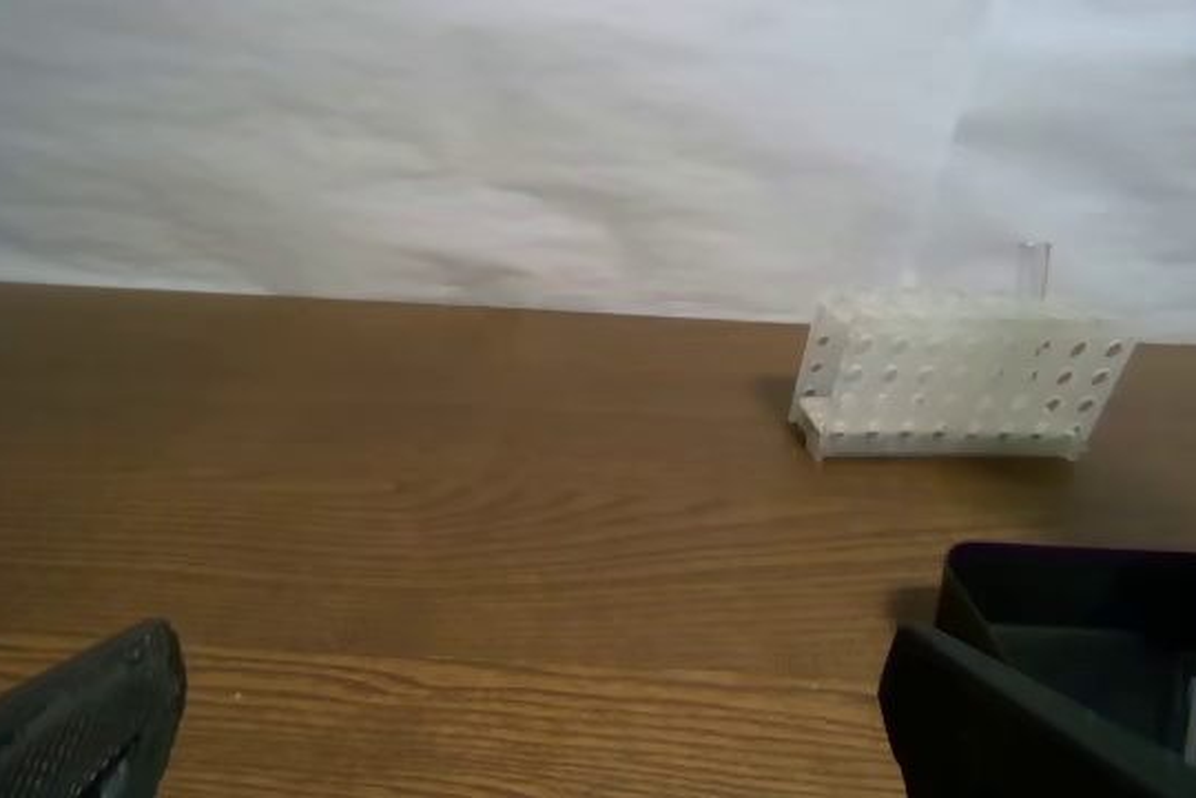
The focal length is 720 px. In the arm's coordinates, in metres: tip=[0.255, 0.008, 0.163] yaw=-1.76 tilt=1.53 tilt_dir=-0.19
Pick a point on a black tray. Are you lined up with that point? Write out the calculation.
Black tray: at (1108, 610)
Where the gripper would land if it went straight down: below the picture
Error right in the picture: about 0.265 m
Error up in the picture: about 0.191 m
Picture right, in the arm's axes = (cos(yaw), sin(yaw)) = (cos(-1.76), sin(-1.76)) = (-0.188, -0.982)
Picture up, in the arm's axes = (-sin(yaw), cos(yaw)) = (0.982, -0.188)
Move = error right * picture right + error up * picture up = 0.265 * (-0.188, -0.982) + 0.191 * (0.982, -0.188) = (0.138, -0.296) m
New position = tip + move = (0.255, 0.008) + (0.138, -0.296) = (0.393, -0.288) m
Length of the move = sqrt(0.138^2 + (-0.296)^2) = 0.327 m
Lined up (within 0.02 m)? 0.327 >= 0.02, so no
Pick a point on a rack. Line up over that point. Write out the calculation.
Rack: at (964, 377)
Where the gripper would land if it went straight down: below the picture
Error right in the picture: about 0.251 m
Error up in the picture: about 0.337 m
Picture right, in the arm's axes = (cos(yaw), sin(yaw)) = (cos(-1.76), sin(-1.76)) = (-0.188, -0.982)
Picture up, in the arm's axes = (-sin(yaw), cos(yaw)) = (0.982, -0.188)
Move = error right * picture right + error up * picture up = 0.251 * (-0.188, -0.982) + 0.337 * (0.982, -0.188) = (0.284, -0.310) m
New position = tip + move = (0.255, 0.008) + (0.284, -0.310) = (0.539, -0.302) m
Length of the move = sqrt(0.284^2 + (-0.310)^2) = 0.420 m
Already lined up (within 0.02 m)? 0.420 >= 0.02, so no
